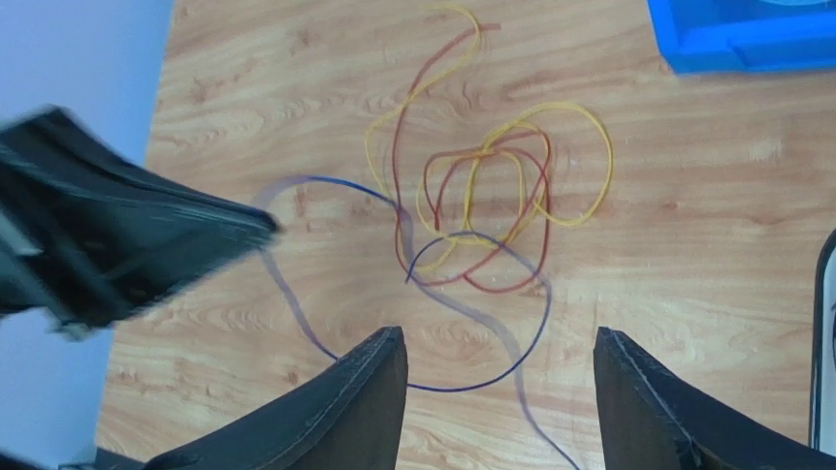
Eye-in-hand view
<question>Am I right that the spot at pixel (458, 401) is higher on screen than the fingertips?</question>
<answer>No.</answer>
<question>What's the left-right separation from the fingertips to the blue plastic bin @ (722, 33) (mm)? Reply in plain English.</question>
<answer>The TCP must translate sideways to align with the blue plastic bin @ (722, 33), by 124 millimeters to the right.</answer>
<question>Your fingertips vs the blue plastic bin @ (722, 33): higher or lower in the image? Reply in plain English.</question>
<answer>The fingertips are lower in the image.</answer>
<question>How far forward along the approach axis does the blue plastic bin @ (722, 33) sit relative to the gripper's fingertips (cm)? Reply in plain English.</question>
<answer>The blue plastic bin @ (722, 33) lies ahead of the gripper tips, along the gripper axis, by 24.1 centimeters.</answer>
